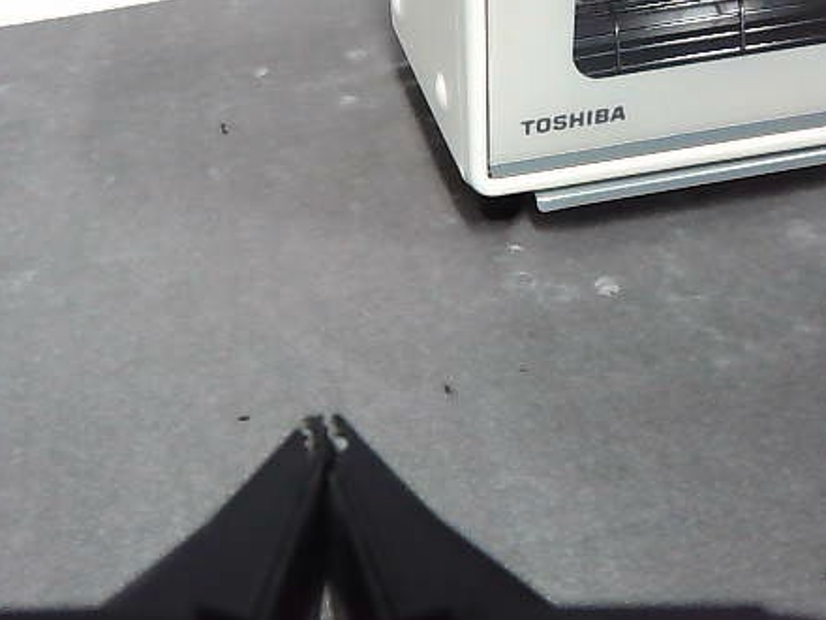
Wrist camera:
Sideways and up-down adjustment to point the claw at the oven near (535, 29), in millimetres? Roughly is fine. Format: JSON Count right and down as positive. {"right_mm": 78, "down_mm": -44}
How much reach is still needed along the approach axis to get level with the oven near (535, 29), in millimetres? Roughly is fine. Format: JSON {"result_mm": 223}
